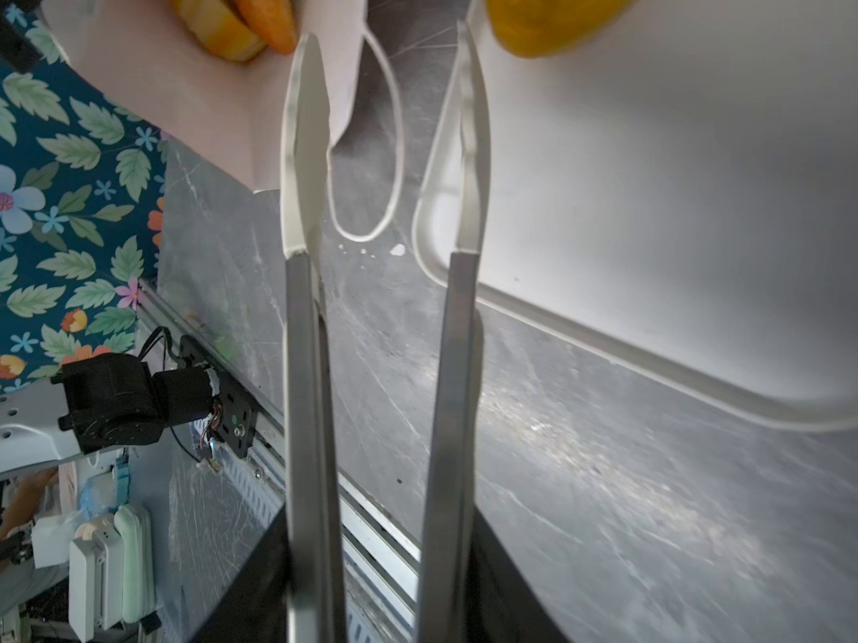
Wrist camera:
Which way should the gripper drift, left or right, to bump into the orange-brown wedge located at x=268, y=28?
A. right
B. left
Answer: B
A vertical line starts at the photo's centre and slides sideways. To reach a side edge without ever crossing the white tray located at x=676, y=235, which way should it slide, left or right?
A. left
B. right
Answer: A
